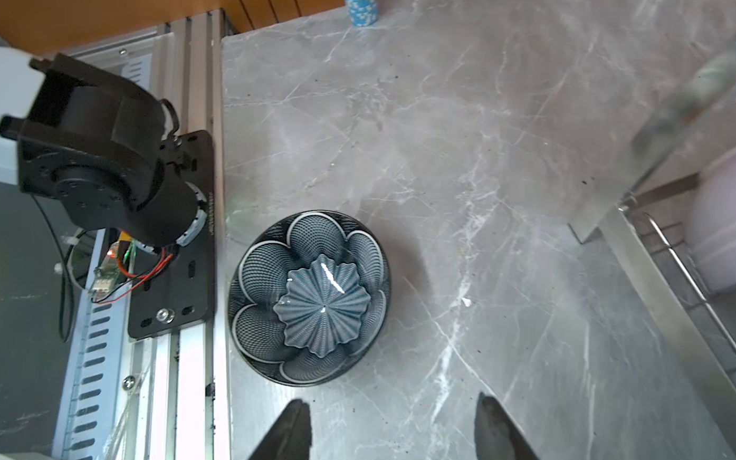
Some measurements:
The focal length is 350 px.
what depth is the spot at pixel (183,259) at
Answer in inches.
13.2 inches
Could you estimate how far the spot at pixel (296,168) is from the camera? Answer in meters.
0.370 meters
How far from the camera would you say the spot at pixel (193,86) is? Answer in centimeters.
44.5 centimeters
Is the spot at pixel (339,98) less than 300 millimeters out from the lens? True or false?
False
